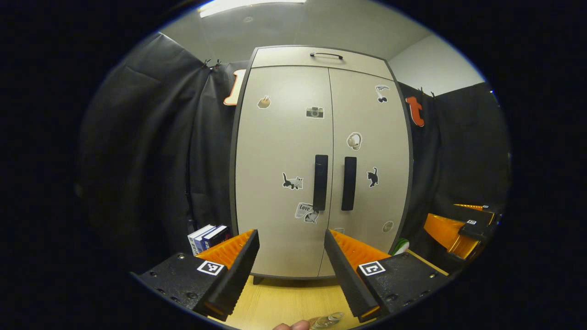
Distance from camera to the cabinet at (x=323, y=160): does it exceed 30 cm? yes
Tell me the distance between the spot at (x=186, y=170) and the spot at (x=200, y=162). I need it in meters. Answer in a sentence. Measured point to point, the spot at (x=186, y=170) and the spot at (x=200, y=162) are 0.090 m apart.
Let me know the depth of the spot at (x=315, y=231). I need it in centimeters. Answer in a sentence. The spot at (x=315, y=231) has a depth from the camera of 37.0 cm.
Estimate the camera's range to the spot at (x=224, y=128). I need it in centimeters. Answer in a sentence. Along the camera's viewing axis, the spot at (x=224, y=128) is 69.4 cm out.
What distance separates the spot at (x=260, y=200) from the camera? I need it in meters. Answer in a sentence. The z-distance from the camera to the spot at (x=260, y=200) is 0.365 m.
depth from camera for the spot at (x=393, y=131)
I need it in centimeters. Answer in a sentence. The spot at (x=393, y=131) appears at a camera distance of 36.5 cm.
